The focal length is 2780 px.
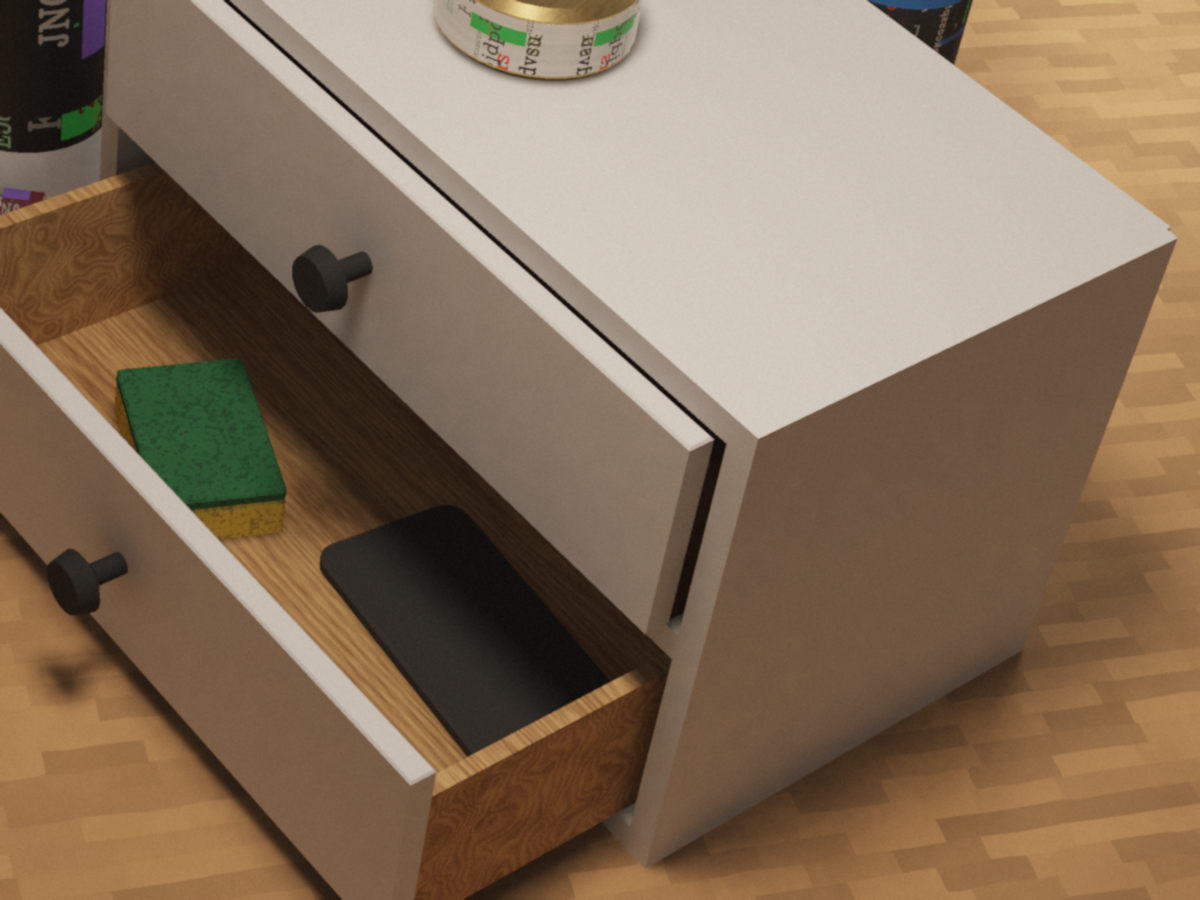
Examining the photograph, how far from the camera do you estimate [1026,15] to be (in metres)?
1.68

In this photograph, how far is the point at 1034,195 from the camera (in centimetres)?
112.2

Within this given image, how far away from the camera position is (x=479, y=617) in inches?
47.41

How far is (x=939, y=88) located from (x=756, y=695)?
0.880ft

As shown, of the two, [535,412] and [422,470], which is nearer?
[535,412]

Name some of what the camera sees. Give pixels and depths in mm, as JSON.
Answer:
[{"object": "phone", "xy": [460, 624], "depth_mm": 1200}]

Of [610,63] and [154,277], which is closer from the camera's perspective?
[610,63]

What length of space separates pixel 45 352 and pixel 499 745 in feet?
1.19

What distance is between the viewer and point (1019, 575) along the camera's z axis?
1220mm

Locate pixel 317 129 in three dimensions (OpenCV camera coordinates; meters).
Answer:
(-0.114, -0.129, 1.117)

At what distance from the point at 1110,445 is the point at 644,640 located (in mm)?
306

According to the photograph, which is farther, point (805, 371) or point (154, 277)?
point (154, 277)

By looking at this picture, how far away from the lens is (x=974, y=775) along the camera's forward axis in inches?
47.83

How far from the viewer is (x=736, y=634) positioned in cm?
107.0

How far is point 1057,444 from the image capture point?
116.1 centimetres

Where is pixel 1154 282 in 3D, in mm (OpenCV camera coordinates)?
(225, -68, 1126)

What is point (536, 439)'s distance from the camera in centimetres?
107.5

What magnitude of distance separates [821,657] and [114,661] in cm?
30.2
